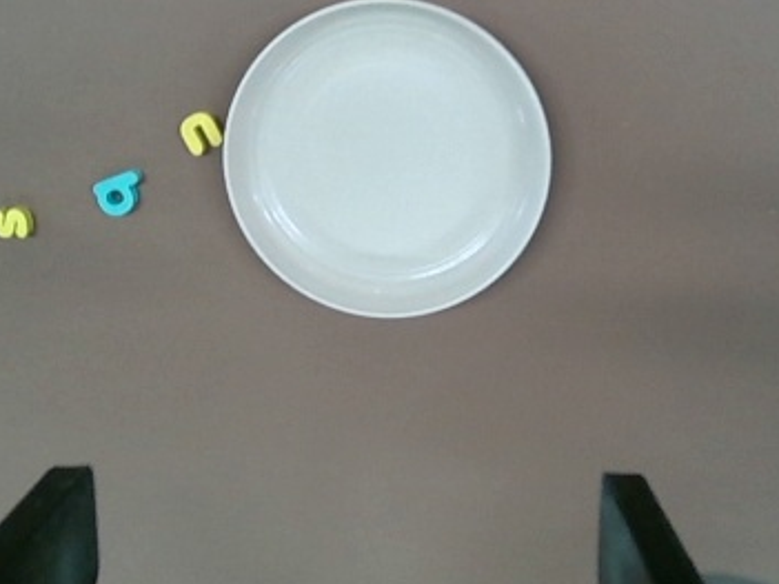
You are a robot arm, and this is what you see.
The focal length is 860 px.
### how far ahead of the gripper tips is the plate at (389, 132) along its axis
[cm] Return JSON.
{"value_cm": 38.1}

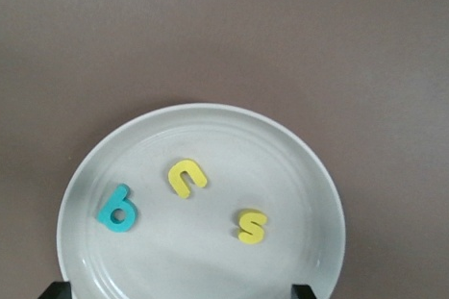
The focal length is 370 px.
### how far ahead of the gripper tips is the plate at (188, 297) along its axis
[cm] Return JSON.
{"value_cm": 11.6}

